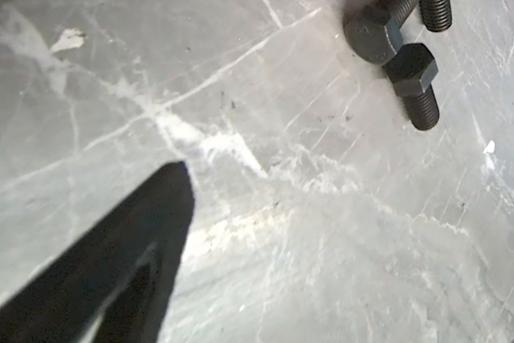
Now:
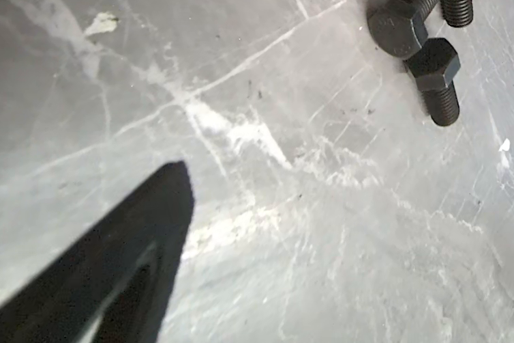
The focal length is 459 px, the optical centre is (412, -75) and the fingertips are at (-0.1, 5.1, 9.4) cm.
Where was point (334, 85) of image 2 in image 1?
[310, 93]
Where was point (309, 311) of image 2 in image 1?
[287, 318]
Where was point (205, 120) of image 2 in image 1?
[177, 132]
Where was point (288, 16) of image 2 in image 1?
[261, 26]
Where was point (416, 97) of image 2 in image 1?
[396, 102]
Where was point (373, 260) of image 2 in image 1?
[354, 265]
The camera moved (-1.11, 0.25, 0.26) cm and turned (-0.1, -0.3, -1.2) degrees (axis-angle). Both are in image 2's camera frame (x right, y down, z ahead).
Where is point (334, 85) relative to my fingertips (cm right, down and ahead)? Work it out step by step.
Same point in image 1: (310, 93)
Lens distortion: small
Corrected for the turn = (310, 93) rotated by (0.1, 0.3, 1.2) degrees = (309, 90)
Parallax in x = 309 - 334 = -25 px
Pixels from centre = 309 - 412 = -103 px
Depth = (focal length · move right - pixels from centre · move ahead) / parallax = (459 · (-1.11) - (-103) · 0.26) / (-25) = (-509.49 - (-26.78)) / (-25) = -482.71 / (-25) = 19.3 cm
Right of the camera ≈ -3.3 cm
Down from the camera ≈ 6.3 cm
From the fingertips = (right, down, depth) - fingertips = (-3.3, 6.3, 19.3) - (-0.1, 5.1, 9.4) = (-3.2, 1.2, 9.9) cm
Between the fingers? no
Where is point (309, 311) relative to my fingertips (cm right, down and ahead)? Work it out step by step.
Same point in image 1: (287, 318)
Lens distortion: small
Corrected for the turn = (287, 318) rotated by (0.1, 0.3, 1.2) degrees = (282, 313)
Parallax in x = 282 - 309 = -27 px
Pixels from centre = 282 - 412 = -130 px
Depth = (focal length · move right - pixels from centre · move ahead) / parallax = (459 · (-1.11) - (-130) · 0.26) / (-27) = (-509.49 - (-33.8)) / (-27) = -475.69 / (-27) = 17.6 cm
Right of the camera ≈ -4.0 cm
Down from the camera ≈ 13.8 cm
From the fingertips = (right, down, depth) - fingertips = (-4.0, 13.8, 17.6) - (-0.1, 5.1, 9.4) = (-3.9, 8.7, 8.2) cm
Between the fingers? no
